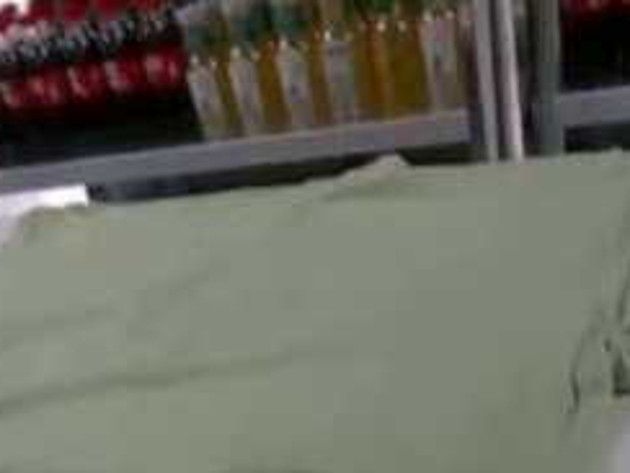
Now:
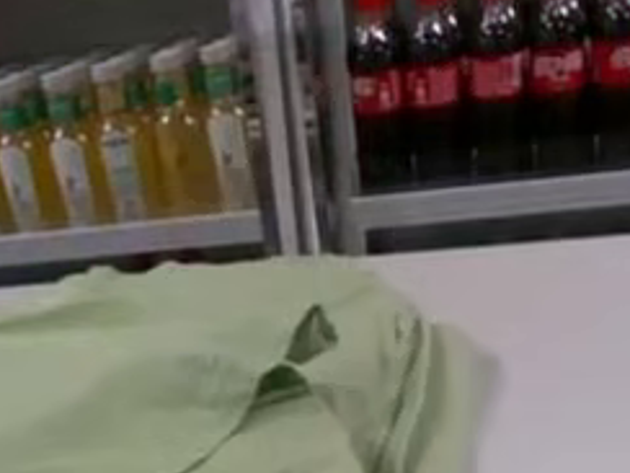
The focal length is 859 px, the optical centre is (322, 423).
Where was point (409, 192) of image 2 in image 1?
[615, 88]
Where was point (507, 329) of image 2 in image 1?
out of view
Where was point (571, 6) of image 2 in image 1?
out of view
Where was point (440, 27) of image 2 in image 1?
out of view
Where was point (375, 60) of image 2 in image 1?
out of view
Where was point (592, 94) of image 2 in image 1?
out of view
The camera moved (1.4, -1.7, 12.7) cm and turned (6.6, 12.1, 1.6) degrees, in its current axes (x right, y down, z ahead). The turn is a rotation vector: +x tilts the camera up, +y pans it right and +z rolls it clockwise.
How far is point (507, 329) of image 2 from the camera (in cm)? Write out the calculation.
In image 1: out of view, so can't triangulate
Depth ≈ 43.1 cm
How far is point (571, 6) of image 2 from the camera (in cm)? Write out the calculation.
In image 1: out of view, so can't triangulate
Depth ≈ 96.9 cm
